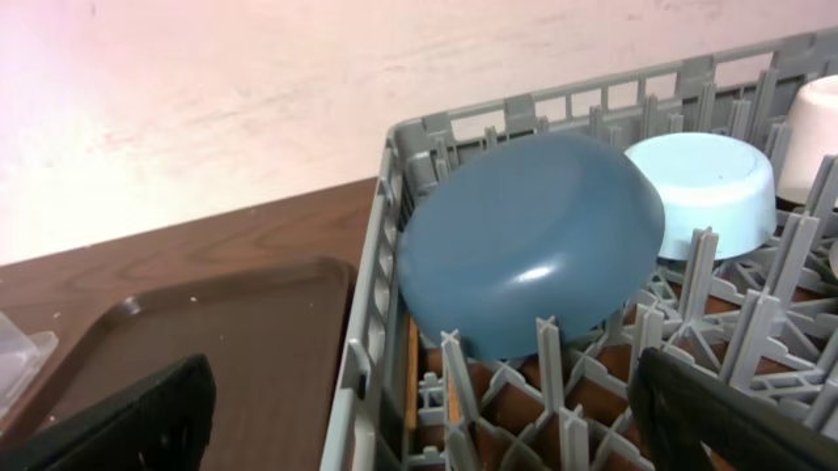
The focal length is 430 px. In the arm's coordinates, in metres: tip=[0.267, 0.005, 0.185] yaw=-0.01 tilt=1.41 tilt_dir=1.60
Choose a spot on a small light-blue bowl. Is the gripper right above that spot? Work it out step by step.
Small light-blue bowl: pixel (714, 190)
Spot straight below the gripper: below the image
Offset right in the image ≈ 0.174 m
Offset up in the image ≈ 0.186 m
Image right, in the arm's axes = (cos(yaw), sin(yaw)) = (cos(-0.01), sin(-0.01)) = (1.000, -0.010)
Image up, in the arm's axes = (-sin(yaw), cos(yaw)) = (0.010, 1.000)
Move = offset right × image right + offset up × image up = 0.174 × (1.000, -0.010) + 0.186 × (0.010, 1.000) = (0.176, 0.184) m
Goal = tip + move = (0.267, 0.005) + (0.176, 0.184) = (0.443, 0.189) m
Distance to move = √(0.176² + 0.184²) = 0.255 m
Lined up (within 0.02 m)? 0.255 ≥ 0.02, so no
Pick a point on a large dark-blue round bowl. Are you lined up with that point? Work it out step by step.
Large dark-blue round bowl: pixel (524, 242)
Spot straight below the gripper: below the image
Offset right in the image ≈ 0.046 m
Offset up in the image ≈ 0.148 m
Image right, in the arm's axes = (cos(yaw), sin(yaw)) = (cos(-0.01), sin(-0.01)) = (1.000, -0.010)
Image up, in the arm's axes = (-sin(yaw), cos(yaw)) = (0.010, 1.000)
Move = offset right × image right + offset up × image up = 0.046 × (1.000, -0.010) + 0.148 × (0.010, 1.000) = (0.047, 0.148) m
Goal = tip + move = (0.267, 0.005) + (0.047, 0.148) = (0.314, 0.153) m
Distance to move = √(0.047² + 0.148²) = 0.155 m
Lined up (within 0.02 m)? 0.155 ≥ 0.02, so no
